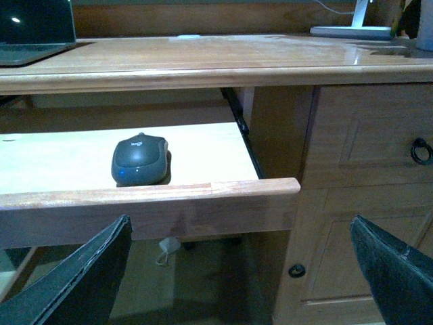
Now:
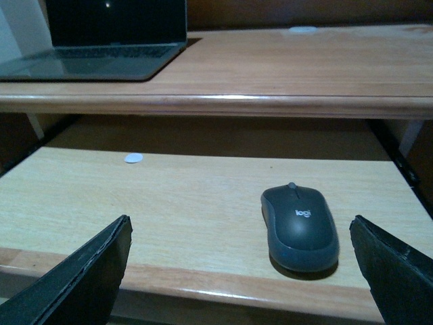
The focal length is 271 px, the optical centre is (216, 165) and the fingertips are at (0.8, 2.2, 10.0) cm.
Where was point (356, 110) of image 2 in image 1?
[198, 80]
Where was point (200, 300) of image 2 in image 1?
[42, 208]
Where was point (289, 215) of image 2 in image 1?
[126, 148]
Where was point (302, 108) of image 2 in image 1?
[157, 81]
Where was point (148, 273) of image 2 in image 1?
out of view
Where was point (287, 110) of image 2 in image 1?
[145, 83]
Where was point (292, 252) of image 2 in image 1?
[125, 170]
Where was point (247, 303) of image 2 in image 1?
[79, 204]
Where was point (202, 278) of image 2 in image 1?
[46, 195]
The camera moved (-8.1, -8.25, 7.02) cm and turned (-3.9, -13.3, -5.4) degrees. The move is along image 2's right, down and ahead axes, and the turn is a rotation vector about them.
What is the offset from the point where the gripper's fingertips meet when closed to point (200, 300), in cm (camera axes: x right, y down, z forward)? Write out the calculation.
In image 1: (42, 208)
Lens distortion: small
Corrected for the turn = (42, 208) rotated by (3.9, 13.3, 5.4) degrees = (119, 174)
Shift in y = 174 − 300 = -126 px
Pixels from centre = 174 − 165 = 9 px
Depth = (focal length × move down − pixels from centre × move ahead) ÷ shift = (271 × (-8.25) − 9 × 7.02) ÷ (-126) = (-2235.75 − 63.18) ÷ (-126) = -2298.93 ÷ (-126) = 18.2 cm
Right of the camera = (x − centre x) × depth ÷ focal length = (200 − 216) × 18.2 ÷ 271 = -1.1 cm
Down from the camera = (y − centre y) × depth ÷ focal length = (300 − 165) × 18.2 ÷ 271 = 9.1 cm
From the fingertips = (right, down, depth) − fingertips = (-1.1, 9.1, 18.2) − (0.8, 2.2, 10.0) = (-1.9, 6.9, 8.2) cm
Between the fingers? no
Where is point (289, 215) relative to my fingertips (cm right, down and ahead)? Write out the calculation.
In image 1: (126, 148)
Lens distortion: small
Corrected for the turn = (126, 148) rotated by (3.9, 13.3, 5.4) degrees = (194, 125)
Shift in x = 194 − 289 = -95 px
Pixels from centre = 194 − 216 = -22 px
Depth = (focal length × move right − pixels from centre × move ahead) ÷ shift = (271 × (-8.1) − (-22) × 7.02) ÷ (-95) = (-2195.1 − (-154.44)) ÷ (-95) = -2040.66 ÷ (-95) = 21.5 cm
Right of the camera = (x − centre x) × depth ÷ focal length = (289 − 216) × 21.5 ÷ 271 = 5.8 cm
Down from the camera = (y − centre y) × depth ÷ focal length = (215 − 165) × 21.5 ÷ 271 = 4.0 cm
From the fingertips = (right, down, depth) − fingertips = (5.8, 4.0, 21.5) − (0.8, 2.2, 10.0) = (5.0, 1.8, 11.5) cm
Between the fingers? no
